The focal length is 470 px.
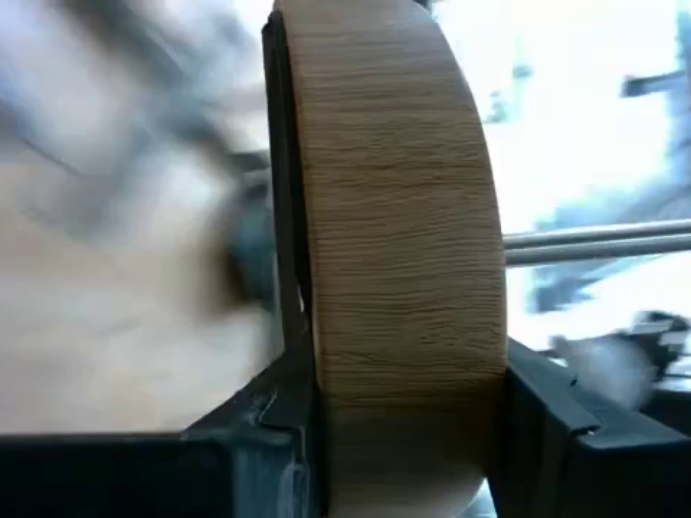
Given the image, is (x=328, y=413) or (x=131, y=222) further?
(x=131, y=222)

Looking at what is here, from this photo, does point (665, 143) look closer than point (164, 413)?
No

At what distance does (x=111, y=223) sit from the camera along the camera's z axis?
1.048 feet

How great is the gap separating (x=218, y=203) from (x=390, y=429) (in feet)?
1.462

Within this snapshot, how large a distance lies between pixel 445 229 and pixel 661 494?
50 mm

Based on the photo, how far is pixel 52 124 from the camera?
274 mm

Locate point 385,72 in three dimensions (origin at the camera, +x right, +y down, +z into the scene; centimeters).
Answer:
(0.8, -3.6, 8.9)

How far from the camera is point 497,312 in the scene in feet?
0.263

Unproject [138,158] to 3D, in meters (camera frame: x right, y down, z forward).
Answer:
(-0.155, -0.075, 0.357)

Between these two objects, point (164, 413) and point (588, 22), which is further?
point (588, 22)

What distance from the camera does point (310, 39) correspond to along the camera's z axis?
0.092 meters

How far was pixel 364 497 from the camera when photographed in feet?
0.276

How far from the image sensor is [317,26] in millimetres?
93

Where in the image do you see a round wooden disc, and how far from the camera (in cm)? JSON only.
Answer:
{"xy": [392, 245], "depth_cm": 8.0}

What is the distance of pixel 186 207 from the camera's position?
0.424 m

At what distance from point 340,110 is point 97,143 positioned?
0.282 metres

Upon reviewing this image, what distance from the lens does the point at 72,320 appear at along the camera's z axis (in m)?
0.276

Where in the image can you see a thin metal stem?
(608, 238)

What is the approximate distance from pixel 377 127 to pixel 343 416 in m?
0.051
